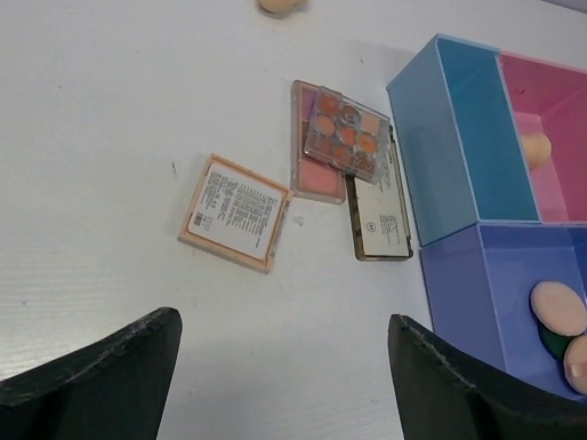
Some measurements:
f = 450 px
Tool tip moves 11 cm along its heading. Still short of the square palette @ (348,134) afterwards? Answer yes or no. -> yes
Can you see if the square palette @ (348,134) is left of the fingertips? Answer yes or no. -> no
